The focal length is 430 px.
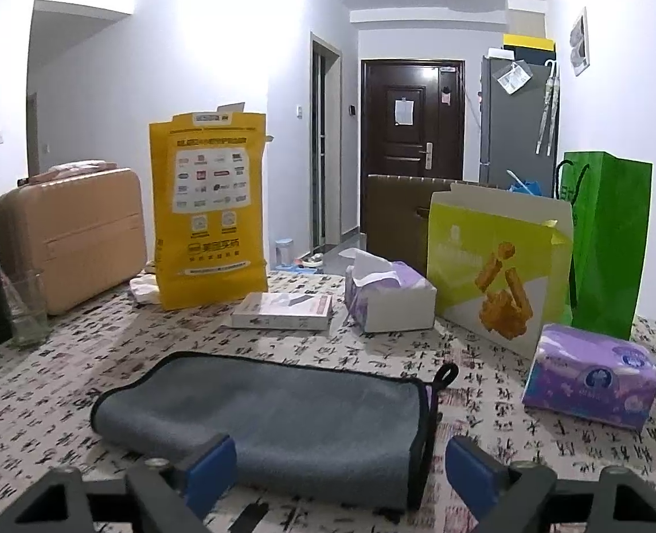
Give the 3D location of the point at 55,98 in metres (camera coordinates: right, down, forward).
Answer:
(-2.658, -1.787, 3.363)

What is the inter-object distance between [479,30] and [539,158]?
222.0 centimetres

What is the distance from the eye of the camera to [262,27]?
2.650 meters

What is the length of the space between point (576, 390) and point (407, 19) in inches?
184.42

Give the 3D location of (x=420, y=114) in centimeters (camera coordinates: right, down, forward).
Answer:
(99.5, -172.4, 449.2)

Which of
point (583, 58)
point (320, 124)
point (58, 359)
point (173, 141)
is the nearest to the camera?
point (58, 359)

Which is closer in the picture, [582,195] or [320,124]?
[582,195]

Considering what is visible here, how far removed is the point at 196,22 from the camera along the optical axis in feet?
9.042

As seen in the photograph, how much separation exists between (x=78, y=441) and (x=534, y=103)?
3.129 metres

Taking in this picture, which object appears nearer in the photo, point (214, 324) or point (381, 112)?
point (214, 324)

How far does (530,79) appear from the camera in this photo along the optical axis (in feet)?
8.426

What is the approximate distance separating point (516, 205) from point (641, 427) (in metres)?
0.294

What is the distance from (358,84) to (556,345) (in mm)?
4807

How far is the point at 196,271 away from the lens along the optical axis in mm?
630

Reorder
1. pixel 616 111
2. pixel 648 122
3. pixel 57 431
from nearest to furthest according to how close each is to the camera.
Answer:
pixel 57 431, pixel 648 122, pixel 616 111

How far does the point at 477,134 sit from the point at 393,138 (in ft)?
3.089

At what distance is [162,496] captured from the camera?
0.071 meters

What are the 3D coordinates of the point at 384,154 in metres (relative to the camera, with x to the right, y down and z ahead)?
(0.621, -1.280, 4.688)

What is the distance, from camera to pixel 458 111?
4.347 m

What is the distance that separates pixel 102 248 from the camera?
28.05 inches

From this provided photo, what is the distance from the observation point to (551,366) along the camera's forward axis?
0.349 metres

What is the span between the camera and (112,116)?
3167 mm
